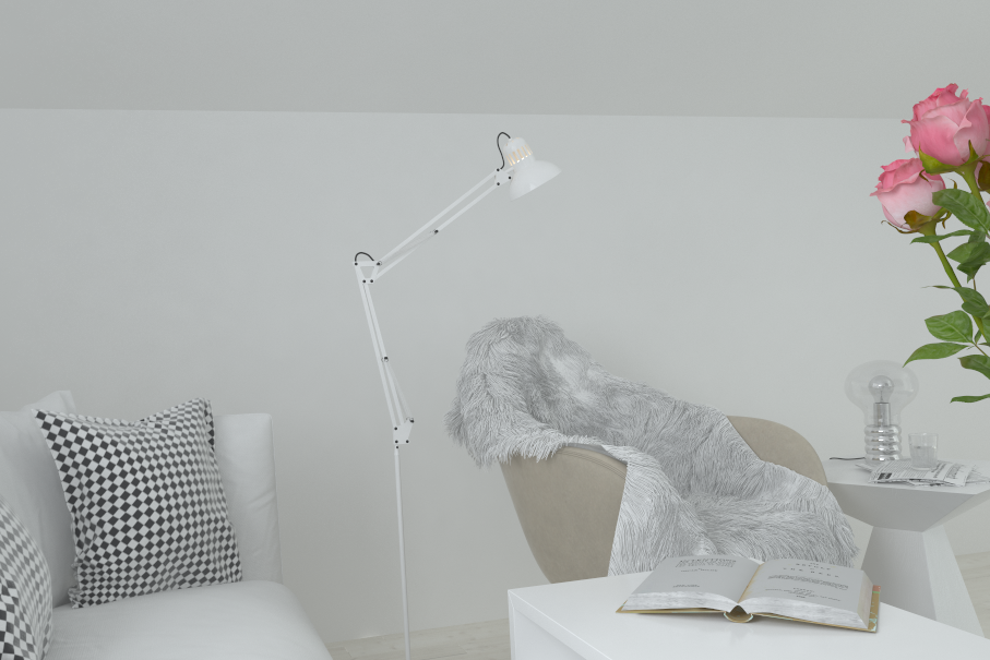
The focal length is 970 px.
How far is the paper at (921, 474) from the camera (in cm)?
238.6
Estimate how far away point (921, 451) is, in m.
2.35
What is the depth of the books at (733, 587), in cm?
141.7
